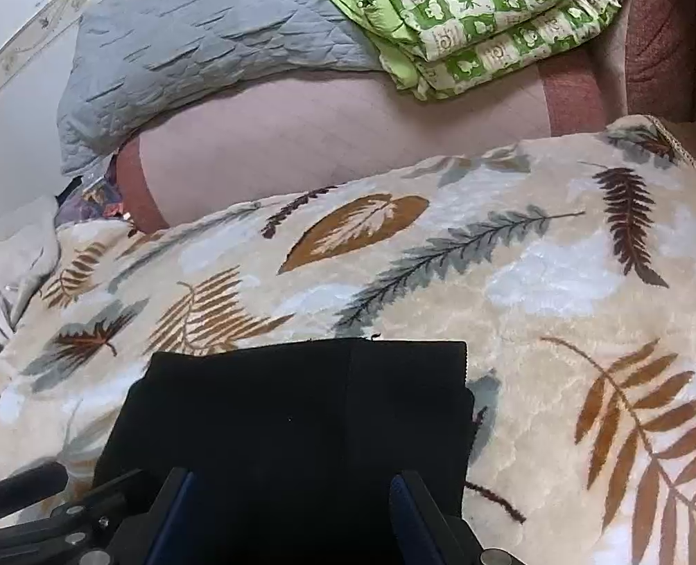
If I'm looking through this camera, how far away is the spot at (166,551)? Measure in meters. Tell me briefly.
In camera coordinates, the spot at (166,551) has a depth of 0.072 meters.

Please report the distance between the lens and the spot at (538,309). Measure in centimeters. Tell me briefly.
The camera is separated from the spot at (538,309) by 27.1 centimeters.

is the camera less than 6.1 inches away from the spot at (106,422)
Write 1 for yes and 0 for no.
0

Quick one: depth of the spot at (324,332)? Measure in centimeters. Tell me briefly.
The camera is separated from the spot at (324,332) by 31.6 centimeters.

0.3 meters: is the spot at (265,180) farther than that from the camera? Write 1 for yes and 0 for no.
1

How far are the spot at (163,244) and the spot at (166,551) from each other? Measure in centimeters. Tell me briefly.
From the spot at (163,244) to the spot at (166,551) it is 56.7 centimeters.

